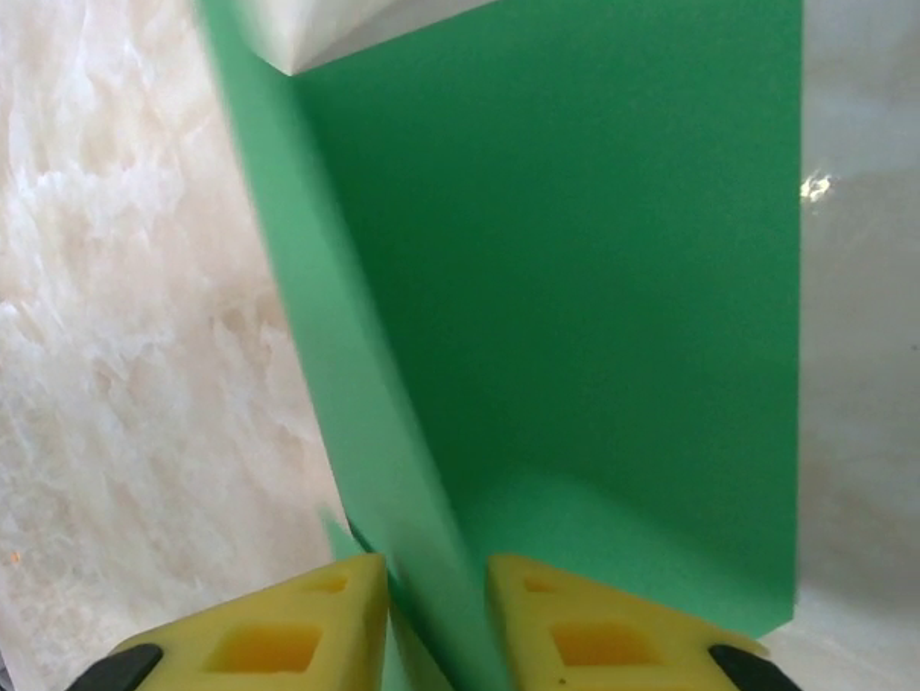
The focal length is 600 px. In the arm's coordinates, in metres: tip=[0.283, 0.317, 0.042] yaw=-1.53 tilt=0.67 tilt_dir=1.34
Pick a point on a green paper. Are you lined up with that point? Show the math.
Green paper: pixel (526, 204)
Going straight down, the gripper lands at: (534, 499)
Gap right in the image ~ -0.003 m
Gap up in the image ~ 0.056 m
Image right, in the arm's axes = (cos(yaw), sin(yaw)) = (cos(-1.53), sin(-1.53)) = (0.041, -0.999)
Image up, in the arm's axes = (-sin(yaw), cos(yaw)) = (0.999, 0.041)
Move = gap right * image right + gap up * image up = -0.003 * (0.041, -0.999) + 0.056 * (0.999, 0.041) = (0.056, 0.005) m
New position = tip + move = (0.283, 0.317) + (0.056, 0.005) = (0.339, 0.322) m
Distance to move = sqrt(0.056**2 + 0.005**2) = 0.056 m
Lined up (within 0.02 m)? 0.056 >= 0.02, so no
